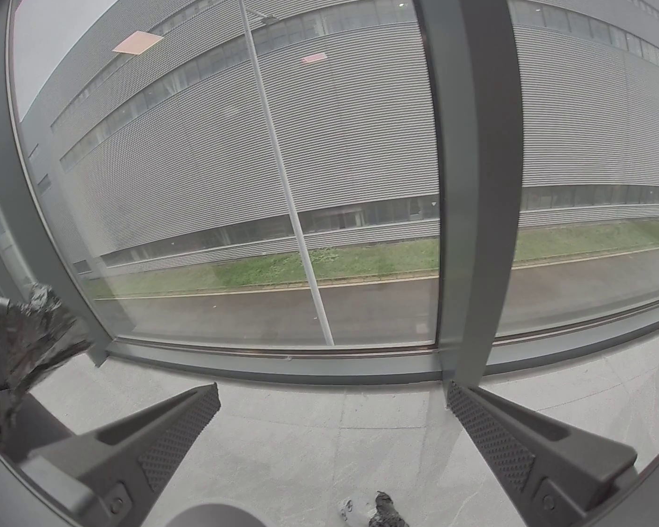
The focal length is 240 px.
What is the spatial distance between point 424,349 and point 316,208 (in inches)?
17.98

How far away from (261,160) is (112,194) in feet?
1.59

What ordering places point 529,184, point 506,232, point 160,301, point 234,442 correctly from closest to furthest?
point 506,232
point 529,184
point 234,442
point 160,301

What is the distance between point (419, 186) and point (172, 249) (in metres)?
0.62

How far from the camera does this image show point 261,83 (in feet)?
1.20

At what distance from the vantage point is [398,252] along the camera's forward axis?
0.50 m

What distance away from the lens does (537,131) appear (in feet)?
1.10

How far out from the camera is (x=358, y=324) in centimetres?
61.8

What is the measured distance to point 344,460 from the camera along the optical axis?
17.45 inches

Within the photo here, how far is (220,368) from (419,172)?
0.77 m

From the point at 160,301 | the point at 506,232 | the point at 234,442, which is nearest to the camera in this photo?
the point at 506,232

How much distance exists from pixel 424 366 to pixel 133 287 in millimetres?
944

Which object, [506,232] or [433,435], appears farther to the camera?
[433,435]

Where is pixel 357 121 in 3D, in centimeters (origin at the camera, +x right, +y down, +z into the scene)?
(4.9, -24.5, 38.4)

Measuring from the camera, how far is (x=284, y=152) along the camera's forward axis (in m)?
0.43

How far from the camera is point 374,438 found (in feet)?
1.54

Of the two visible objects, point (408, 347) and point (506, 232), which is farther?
point (408, 347)

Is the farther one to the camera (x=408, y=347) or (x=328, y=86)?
(x=408, y=347)

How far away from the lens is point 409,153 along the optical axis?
0.40 meters

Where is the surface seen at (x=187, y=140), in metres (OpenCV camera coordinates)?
(-0.299, -0.257, 0.434)

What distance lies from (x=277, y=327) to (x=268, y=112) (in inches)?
21.19

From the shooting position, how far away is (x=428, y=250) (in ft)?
1.58

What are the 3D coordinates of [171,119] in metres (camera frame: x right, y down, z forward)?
(-0.332, -0.303, 0.410)
